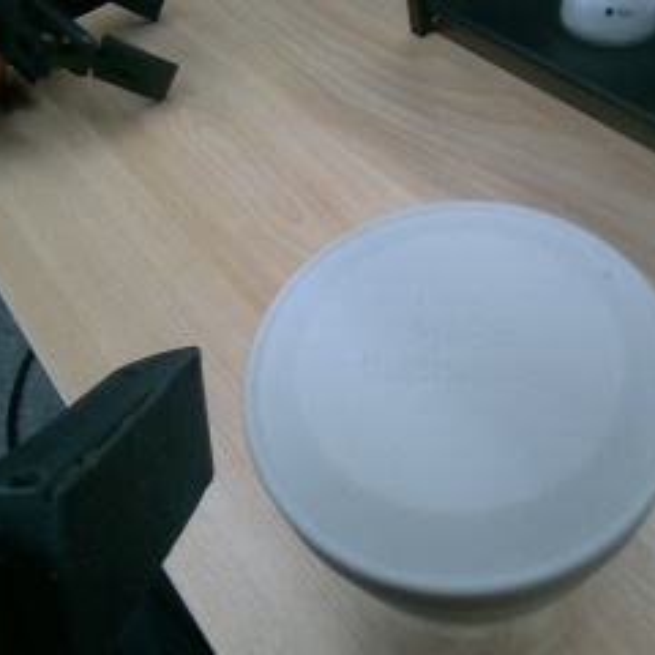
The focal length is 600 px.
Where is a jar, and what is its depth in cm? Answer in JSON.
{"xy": [465, 410], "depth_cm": 7.1}
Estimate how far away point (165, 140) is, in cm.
31.8
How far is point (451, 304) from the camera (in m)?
0.08
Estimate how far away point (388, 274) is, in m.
0.08
